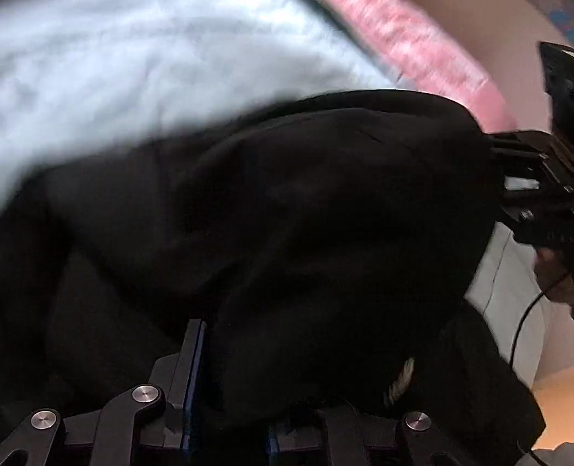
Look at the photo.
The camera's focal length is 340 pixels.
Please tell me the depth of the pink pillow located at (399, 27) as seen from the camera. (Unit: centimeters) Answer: 68.7
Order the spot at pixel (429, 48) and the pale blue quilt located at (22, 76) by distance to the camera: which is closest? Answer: pale blue quilt located at (22, 76)
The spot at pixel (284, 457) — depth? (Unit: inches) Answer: 2.7
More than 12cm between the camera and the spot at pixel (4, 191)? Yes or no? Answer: yes
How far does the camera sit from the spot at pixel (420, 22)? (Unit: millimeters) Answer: 702
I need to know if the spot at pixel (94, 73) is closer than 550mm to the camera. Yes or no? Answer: yes
